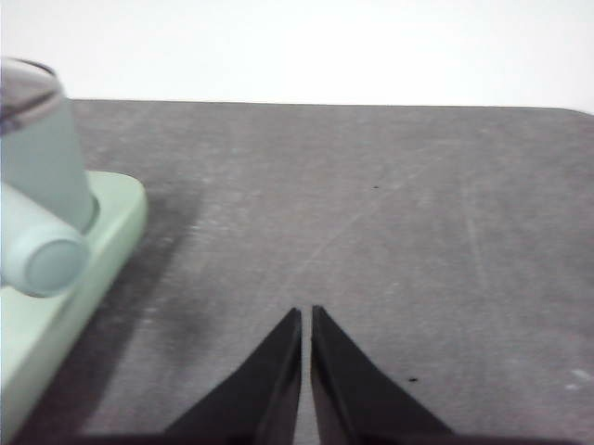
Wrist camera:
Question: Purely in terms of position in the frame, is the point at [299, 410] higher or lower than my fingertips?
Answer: lower

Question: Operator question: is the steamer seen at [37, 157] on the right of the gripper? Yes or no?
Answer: no

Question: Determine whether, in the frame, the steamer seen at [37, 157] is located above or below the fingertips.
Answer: above

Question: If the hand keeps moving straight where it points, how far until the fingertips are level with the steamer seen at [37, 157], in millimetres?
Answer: 121 mm

